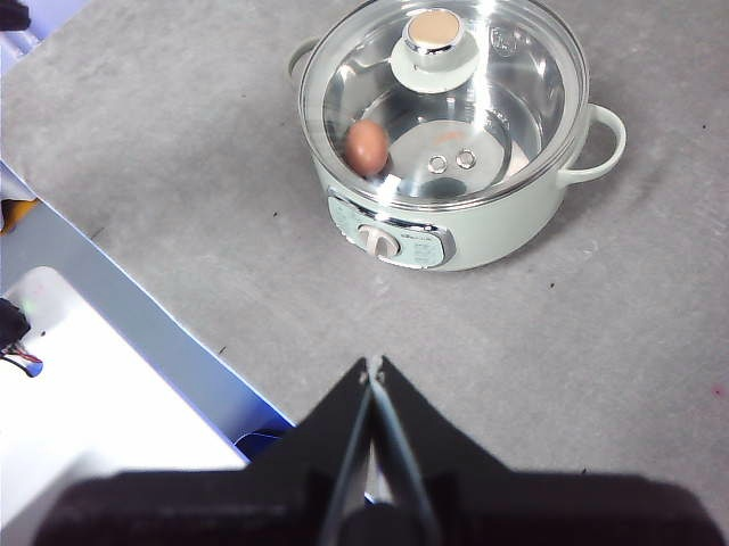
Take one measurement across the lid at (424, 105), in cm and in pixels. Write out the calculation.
Actual size ≈ 23.5 cm
Opposite edges: (300, 105), (583, 105)
Size in the image = 583 − 300 = 283 px
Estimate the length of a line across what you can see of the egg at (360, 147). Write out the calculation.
Actual size ≈ 4.0 cm
Opposite edges: (345, 147), (387, 147)
Size in the image = 387 − 345 = 42 px
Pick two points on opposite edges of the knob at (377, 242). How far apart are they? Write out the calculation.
Actual size ≈ 3.7 cm
Opposite edges: (359, 233), (398, 253)
Size in the image = √((398 − 359)² + (253 − 233)²) = 44 px
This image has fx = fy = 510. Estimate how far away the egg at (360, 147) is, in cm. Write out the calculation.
Depth = focal length × actual size ÷ size in the image = 510 × 4.0 ÷ 42 = 48.6 cm
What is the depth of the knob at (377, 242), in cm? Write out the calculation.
Depth = focal length × actual size ÷ size in the image = 510 × 3.7 ÷ 44 = 42.9 cm
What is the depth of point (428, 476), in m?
0.075
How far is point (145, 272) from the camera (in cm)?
55.6
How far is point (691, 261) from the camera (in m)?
0.479
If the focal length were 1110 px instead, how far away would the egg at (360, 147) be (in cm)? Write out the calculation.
Depth = focal length × actual size ÷ size in the image = 1110 × 4.0 ÷ 42 = 105.7 cm
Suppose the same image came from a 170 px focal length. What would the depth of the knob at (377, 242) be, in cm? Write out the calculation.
Depth = focal length × actual size ÷ size in the image = 170 × 3.7 ÷ 44 = 14.3 cm
